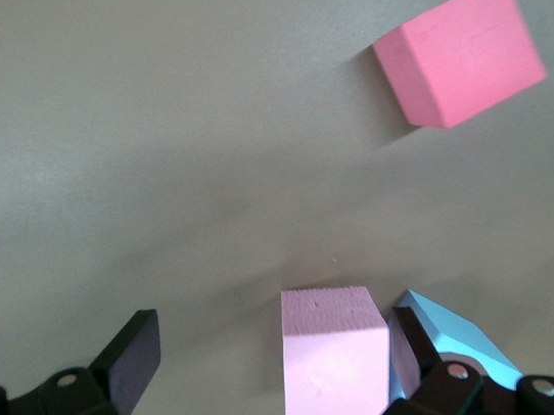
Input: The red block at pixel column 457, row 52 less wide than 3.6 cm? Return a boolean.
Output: false
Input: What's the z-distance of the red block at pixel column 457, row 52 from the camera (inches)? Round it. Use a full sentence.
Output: The camera is separated from the red block at pixel column 457, row 52 by 8 in.
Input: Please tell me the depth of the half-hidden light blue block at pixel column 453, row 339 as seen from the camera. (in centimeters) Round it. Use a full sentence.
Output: The z-distance from the camera to the half-hidden light blue block at pixel column 453, row 339 is 23 cm.
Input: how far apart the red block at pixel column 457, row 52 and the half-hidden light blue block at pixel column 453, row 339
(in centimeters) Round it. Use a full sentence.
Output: The straight-line distance between the red block at pixel column 457, row 52 and the half-hidden light blue block at pixel column 453, row 339 is 16 cm.
